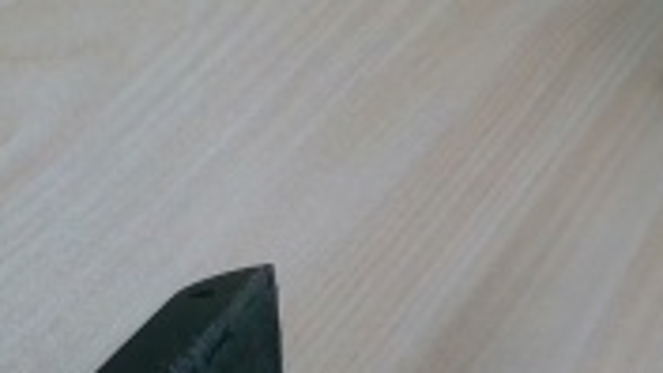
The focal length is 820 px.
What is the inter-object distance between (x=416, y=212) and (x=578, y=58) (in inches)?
3.24

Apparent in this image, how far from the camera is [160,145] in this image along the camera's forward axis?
18.8cm

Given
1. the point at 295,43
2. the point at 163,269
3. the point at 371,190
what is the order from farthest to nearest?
the point at 295,43
the point at 371,190
the point at 163,269

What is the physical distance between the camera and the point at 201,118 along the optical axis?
19.5 centimetres

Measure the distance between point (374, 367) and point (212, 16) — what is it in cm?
9.8

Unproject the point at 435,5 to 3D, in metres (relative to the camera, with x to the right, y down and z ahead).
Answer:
(0.030, -0.051, 0.235)

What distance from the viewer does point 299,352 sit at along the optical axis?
0.17 meters

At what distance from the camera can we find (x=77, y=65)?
19.6 centimetres

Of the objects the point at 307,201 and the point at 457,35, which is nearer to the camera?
the point at 307,201

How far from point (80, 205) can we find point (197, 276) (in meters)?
0.03

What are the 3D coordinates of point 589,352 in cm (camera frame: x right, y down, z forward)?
(5.9, 3.8, 17.9)

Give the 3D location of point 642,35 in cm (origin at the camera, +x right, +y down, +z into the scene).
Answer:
(9.8, -4.8, 25.0)

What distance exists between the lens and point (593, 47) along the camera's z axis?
24.1cm

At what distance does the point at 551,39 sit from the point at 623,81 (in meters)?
0.03

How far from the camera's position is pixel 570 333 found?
18.1 cm

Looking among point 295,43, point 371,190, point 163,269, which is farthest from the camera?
point 295,43

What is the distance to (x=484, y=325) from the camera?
178 millimetres

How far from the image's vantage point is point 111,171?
182 millimetres

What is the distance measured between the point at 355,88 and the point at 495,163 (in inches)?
1.56

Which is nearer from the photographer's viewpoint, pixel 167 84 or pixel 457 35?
pixel 167 84

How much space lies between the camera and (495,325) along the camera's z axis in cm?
17.9

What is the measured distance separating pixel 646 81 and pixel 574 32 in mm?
26

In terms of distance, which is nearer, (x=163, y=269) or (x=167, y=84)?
(x=163, y=269)
